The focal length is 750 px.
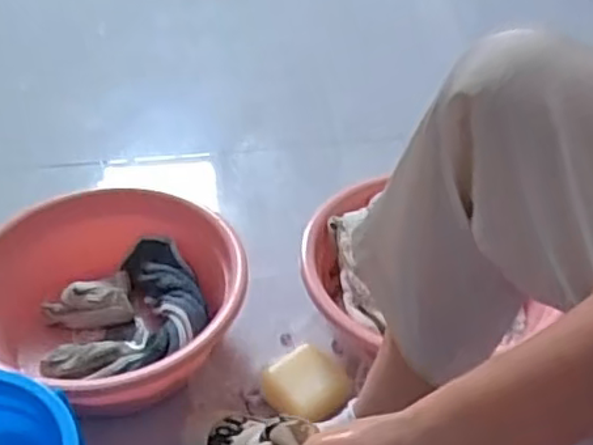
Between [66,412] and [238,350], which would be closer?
[66,412]

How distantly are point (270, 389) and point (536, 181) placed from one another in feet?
1.456

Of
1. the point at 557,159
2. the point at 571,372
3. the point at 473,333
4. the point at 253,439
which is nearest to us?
the point at 571,372

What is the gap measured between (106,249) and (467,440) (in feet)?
2.115

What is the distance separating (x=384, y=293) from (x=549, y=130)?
21.3cm

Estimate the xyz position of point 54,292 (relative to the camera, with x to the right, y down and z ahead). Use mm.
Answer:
(-299, 87, 933)

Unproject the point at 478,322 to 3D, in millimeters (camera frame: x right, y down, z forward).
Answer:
(137, 75, 558)

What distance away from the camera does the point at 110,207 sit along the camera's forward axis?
0.913 m

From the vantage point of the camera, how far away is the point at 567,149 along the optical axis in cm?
45.3

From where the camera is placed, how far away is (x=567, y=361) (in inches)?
14.86

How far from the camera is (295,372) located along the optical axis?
2.608 feet

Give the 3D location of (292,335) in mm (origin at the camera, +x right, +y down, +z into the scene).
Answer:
(-4, 130, 861)

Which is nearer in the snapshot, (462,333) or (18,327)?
(462,333)

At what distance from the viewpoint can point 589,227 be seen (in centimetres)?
45.9

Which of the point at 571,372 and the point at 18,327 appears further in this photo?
the point at 18,327

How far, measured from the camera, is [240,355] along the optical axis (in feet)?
2.863

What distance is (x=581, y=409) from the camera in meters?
0.378

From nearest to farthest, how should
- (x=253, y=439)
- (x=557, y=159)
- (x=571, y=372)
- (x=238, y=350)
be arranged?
1. (x=571, y=372)
2. (x=557, y=159)
3. (x=253, y=439)
4. (x=238, y=350)

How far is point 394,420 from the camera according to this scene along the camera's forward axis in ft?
1.302

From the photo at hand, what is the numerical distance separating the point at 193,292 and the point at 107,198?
156 mm

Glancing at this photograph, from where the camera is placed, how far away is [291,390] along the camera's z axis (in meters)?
0.786

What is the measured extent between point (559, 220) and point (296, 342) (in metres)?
0.457

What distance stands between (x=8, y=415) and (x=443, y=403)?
0.459 m
